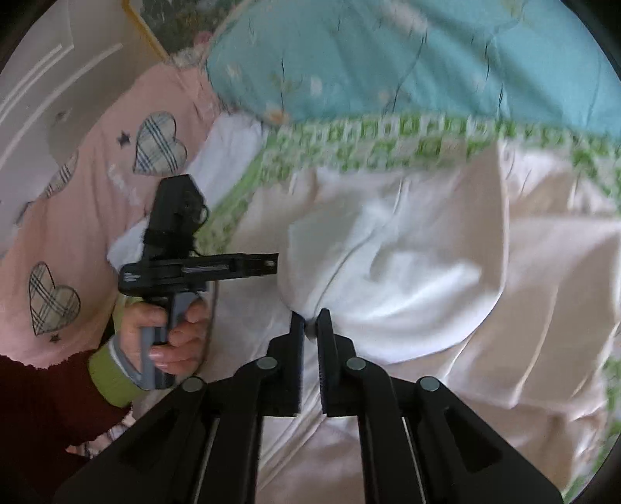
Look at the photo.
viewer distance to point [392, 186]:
27cm.
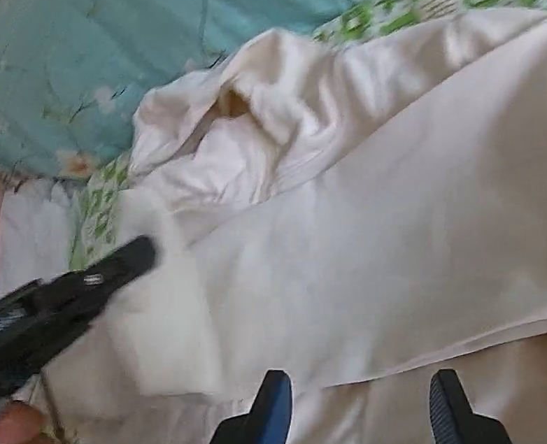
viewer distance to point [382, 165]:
29cm.
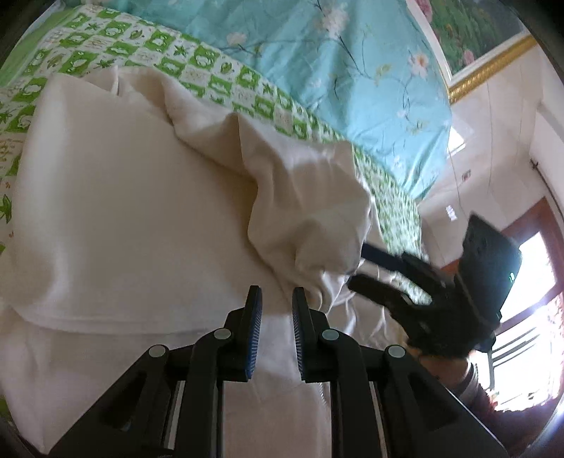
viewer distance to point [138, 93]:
14cm.
